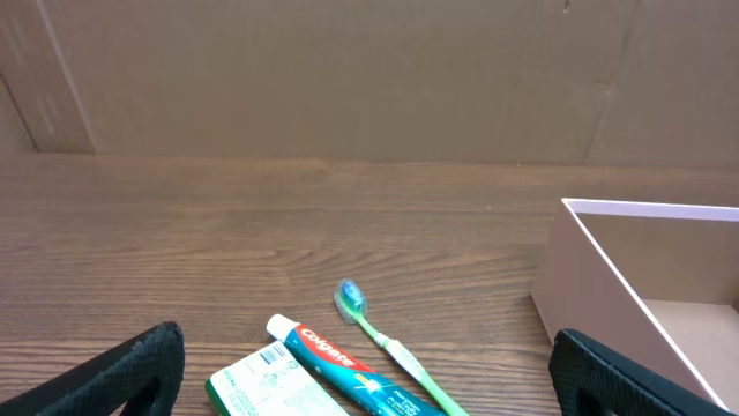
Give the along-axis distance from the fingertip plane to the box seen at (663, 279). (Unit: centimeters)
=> Around 20.7 centimeters
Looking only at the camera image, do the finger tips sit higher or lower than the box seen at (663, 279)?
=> Lower
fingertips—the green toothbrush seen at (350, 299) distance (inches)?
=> Around 9.0 inches
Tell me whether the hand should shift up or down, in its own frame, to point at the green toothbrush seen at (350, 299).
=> Down
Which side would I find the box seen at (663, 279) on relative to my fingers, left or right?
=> Right
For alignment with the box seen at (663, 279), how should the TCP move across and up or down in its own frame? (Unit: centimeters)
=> Right: 26.8 centimeters, then down: 13.4 centimeters
